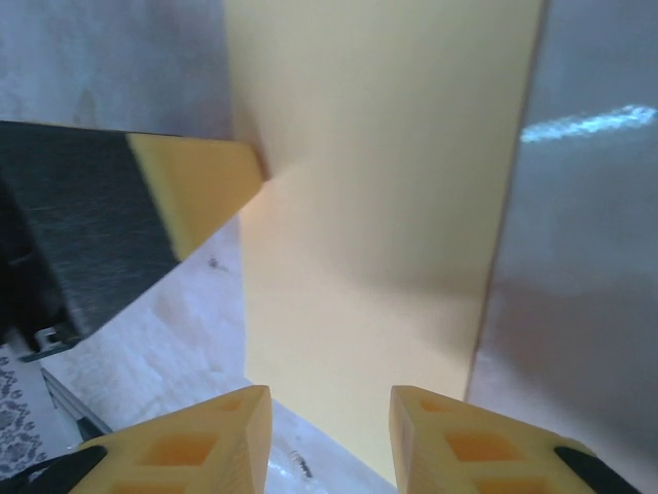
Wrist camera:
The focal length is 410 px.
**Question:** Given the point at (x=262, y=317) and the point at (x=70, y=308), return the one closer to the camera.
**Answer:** That's the point at (x=70, y=308).

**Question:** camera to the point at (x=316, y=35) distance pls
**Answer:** About 10.5 centimetres from the camera.

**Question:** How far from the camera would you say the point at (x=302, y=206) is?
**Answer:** About 12.5 centimetres.

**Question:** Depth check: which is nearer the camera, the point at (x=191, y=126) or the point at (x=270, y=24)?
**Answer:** Looks like the point at (x=270, y=24).

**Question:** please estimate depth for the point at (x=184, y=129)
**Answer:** Estimated at 15.7 centimetres.

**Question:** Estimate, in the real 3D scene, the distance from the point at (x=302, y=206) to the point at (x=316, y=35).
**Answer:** About 4.7 centimetres.

